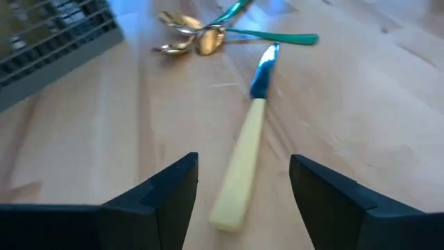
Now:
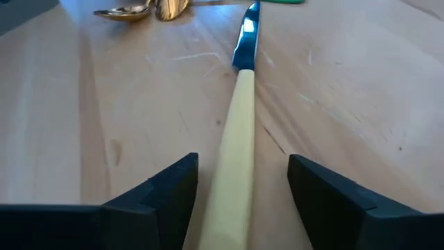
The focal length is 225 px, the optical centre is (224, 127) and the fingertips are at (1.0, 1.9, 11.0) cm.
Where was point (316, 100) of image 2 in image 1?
[312, 125]
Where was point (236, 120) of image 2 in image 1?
[247, 136]
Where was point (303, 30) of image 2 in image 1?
[311, 68]
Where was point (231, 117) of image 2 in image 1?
[243, 133]
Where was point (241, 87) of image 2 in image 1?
[253, 111]
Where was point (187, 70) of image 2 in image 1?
[216, 96]
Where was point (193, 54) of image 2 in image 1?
[221, 84]
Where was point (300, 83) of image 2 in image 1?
[301, 112]
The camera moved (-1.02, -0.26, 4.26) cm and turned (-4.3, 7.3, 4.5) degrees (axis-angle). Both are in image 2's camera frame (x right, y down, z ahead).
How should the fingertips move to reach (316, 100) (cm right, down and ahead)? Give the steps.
Same point in image 1: (312, 125)
Lens distortion: small
Without the rotation = (312, 125) rotated by (4.3, -7.3, -4.5) degrees = (280, 103)
Parallax in x = 280 - 316 = -36 px
Pixels from centre = 280 - 224 = 56 px
Depth = (focal length × move right - pixels from centre × move ahead) / parallax = (225 × (-1.02) - 56 × 4.26) / (-36) = (-229.5 - 238.56) / (-36) = -468.06 / (-36) = 13.0 cm
Right of the camera = (x - centre x) × depth / focal length = (316 - 224) × 13.0 / 225 = 5.3 cm
Down from the camera = (y - centre y) × depth / focal length = (100 - 127) × 13.0 / 225 = -1.6 cm
Offset = (right, down, depth) - fingertips = (5.3, -1.6, 13.0) - (1.0, 1.9, 11.0) = (4.3, -3.5, 2.0) cm
If I closed now, would that point be between the fingertips? no
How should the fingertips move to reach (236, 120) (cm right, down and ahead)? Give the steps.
Same point in image 1: (247, 136)
Lens distortion: small
Without the rotation = (247, 136) rotated by (4.3, -7.3, -4.5) degrees = (218, 118)
Parallax in x = 218 - 236 = -18 px
Pixels from centre = 218 - 224 = -6 px
Depth = (focal length × move right - pixels from centre × move ahead) / parallax = (225 × (-1.02) - (-6) × 4.26) / (-18) = (-229.5 - (-25.56)) / (-18) = -203.94 / (-18) = 11.3 cm
Right of the camera = (x - centre x) × depth / focal length = (236 - 224) × 11.3 / 225 = 0.6 cm
Down from the camera = (y - centre y) × depth / focal length = (120 - 127) × 11.3 / 225 = -0.4 cm
Offset = (right, down, depth) - fingertips = (0.6, -0.4, 11.3) - (1.0, 1.9, 11.0) = (-0.4, -2.3, 0.3) cm
If I closed now, would that point be between the fingertips? no
